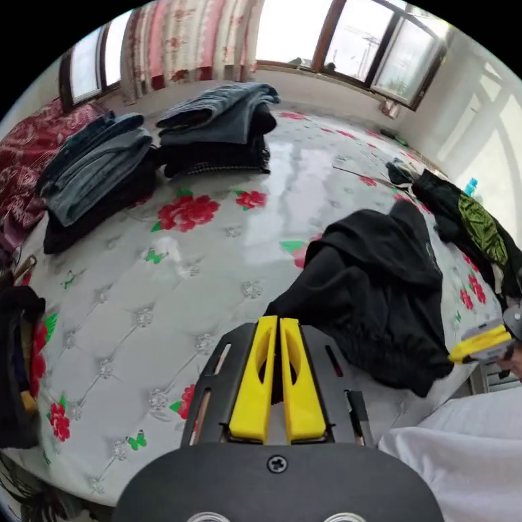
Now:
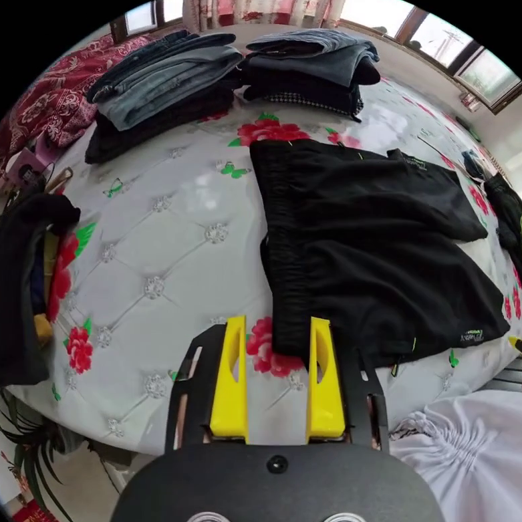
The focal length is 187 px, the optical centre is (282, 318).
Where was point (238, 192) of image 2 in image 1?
[159, 276]
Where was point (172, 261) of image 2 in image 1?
[115, 346]
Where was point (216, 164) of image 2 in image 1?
[141, 252]
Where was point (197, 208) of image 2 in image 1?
[129, 297]
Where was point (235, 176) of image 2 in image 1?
[156, 261]
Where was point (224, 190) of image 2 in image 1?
[149, 276]
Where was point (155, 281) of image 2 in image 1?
[105, 363]
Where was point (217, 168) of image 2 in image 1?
[142, 256]
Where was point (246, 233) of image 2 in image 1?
[167, 313]
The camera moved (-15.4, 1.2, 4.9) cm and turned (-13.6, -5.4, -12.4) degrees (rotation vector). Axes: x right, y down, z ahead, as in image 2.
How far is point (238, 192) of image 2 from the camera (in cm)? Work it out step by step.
Same point in image 1: (159, 276)
Lens distortion: too large to triangulate
Estimated depth ≈ 38.0 cm
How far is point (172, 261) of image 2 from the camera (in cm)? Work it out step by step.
Same point in image 1: (115, 346)
Lens distortion: too large to triangulate
Estimated depth ≈ 35.1 cm
